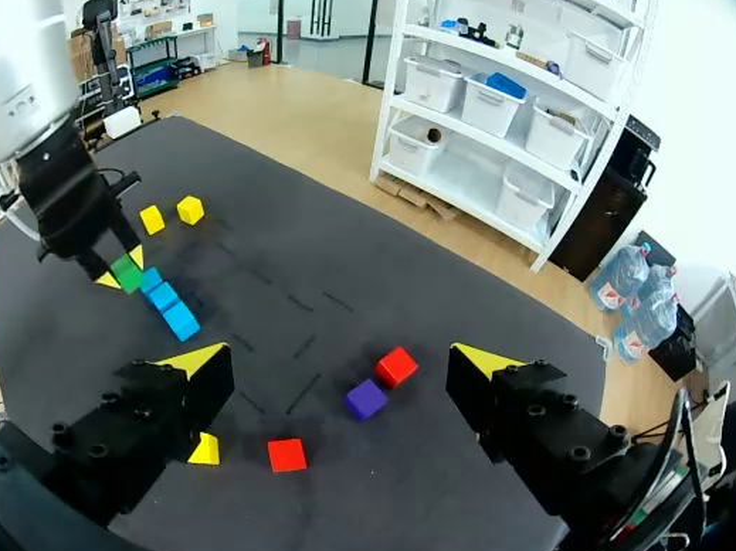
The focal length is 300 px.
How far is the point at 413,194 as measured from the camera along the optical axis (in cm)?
163.8

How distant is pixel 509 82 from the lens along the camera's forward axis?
1143mm

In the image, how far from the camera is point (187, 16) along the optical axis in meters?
1.879

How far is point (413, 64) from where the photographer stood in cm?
115.1

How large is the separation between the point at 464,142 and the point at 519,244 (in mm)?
724

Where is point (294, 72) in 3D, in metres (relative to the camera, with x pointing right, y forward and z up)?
(-0.855, 2.878, 2.385)

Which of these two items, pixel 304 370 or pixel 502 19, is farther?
pixel 502 19

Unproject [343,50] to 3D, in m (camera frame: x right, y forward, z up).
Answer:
(-0.244, 2.715, 2.566)

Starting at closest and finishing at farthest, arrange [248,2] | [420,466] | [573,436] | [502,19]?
[573,436], [420,466], [502,19], [248,2]

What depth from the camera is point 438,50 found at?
1.371 meters

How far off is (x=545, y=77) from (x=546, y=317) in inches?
42.90

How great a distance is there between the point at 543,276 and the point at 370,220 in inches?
54.26

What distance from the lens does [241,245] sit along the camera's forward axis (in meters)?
0.404

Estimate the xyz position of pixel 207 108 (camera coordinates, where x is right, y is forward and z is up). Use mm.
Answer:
(-1430, 2092, 1471)

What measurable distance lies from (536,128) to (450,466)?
133.3 centimetres

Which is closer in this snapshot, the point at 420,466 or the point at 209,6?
the point at 420,466

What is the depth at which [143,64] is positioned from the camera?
1881 millimetres

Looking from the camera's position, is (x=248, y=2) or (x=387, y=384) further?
(x=248, y=2)

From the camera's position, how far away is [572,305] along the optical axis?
1.346 m

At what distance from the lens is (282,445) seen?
0.764 feet

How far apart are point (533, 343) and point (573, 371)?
0.275 ft

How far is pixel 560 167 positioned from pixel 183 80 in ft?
12.717

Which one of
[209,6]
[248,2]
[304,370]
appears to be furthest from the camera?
[248,2]
